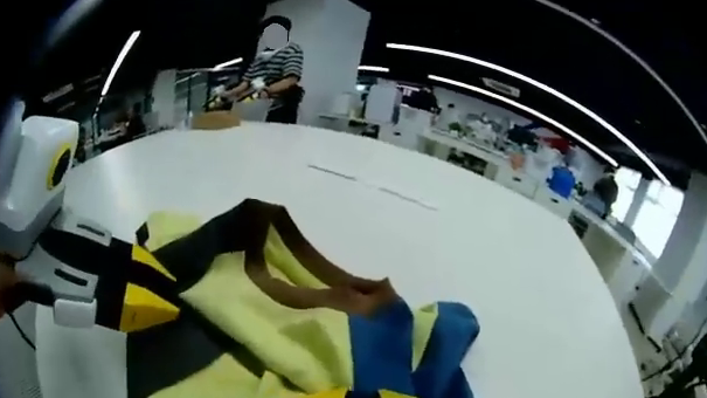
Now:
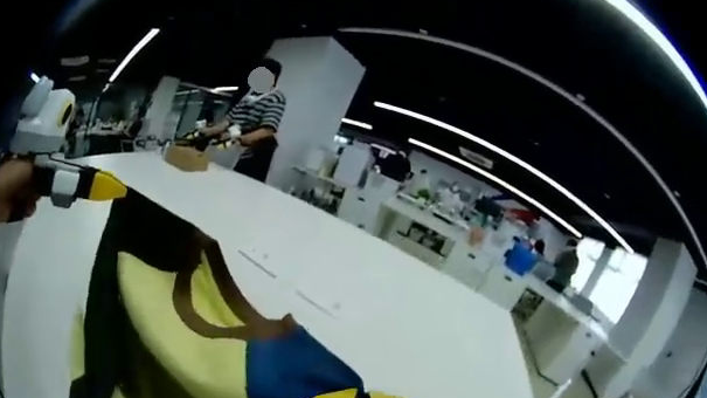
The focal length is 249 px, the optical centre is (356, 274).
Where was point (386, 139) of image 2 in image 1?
[405, 80]
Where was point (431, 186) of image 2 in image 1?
[461, 119]
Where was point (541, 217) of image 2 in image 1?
[576, 145]
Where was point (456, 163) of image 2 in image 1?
[482, 94]
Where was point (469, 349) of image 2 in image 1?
[547, 242]
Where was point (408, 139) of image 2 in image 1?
[428, 76]
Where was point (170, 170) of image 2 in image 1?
[199, 135]
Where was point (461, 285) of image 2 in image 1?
[519, 195]
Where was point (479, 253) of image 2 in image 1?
[524, 176]
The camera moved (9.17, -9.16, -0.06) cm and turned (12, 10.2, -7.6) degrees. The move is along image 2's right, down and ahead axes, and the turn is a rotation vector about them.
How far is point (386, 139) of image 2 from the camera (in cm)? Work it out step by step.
Match in image 1: (405, 80)
Lens distortion: too large to triangulate
Depth ≈ 530.2 cm
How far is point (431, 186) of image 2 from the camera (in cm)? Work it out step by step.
Match in image 1: (461, 119)
Lens distortion: too large to triangulate
Depth ≈ 561.1 cm
